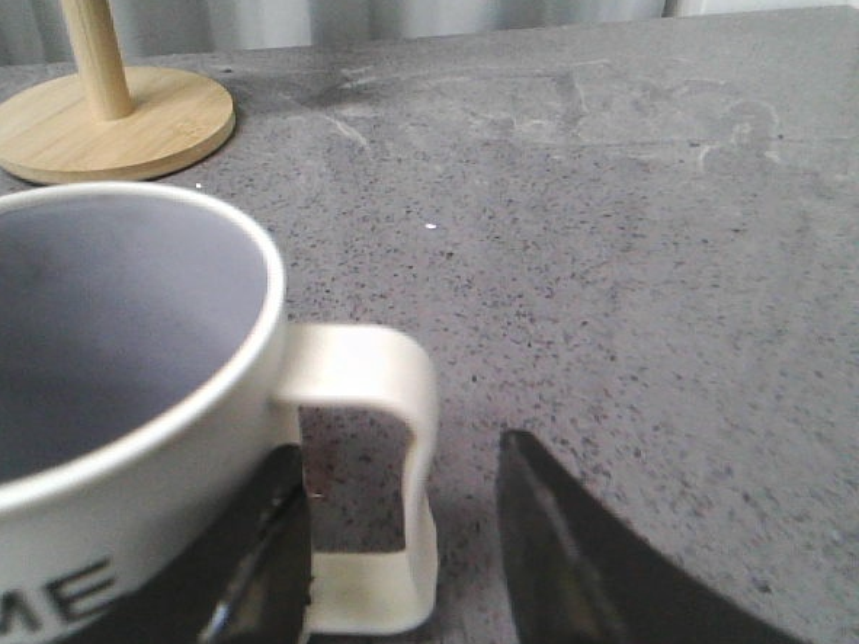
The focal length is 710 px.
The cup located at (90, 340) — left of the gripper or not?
yes

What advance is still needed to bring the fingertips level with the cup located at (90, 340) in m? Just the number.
0.044

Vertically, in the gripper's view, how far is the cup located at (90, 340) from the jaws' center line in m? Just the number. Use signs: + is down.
-0.006

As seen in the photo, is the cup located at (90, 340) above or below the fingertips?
above

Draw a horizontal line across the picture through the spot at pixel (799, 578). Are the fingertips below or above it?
above

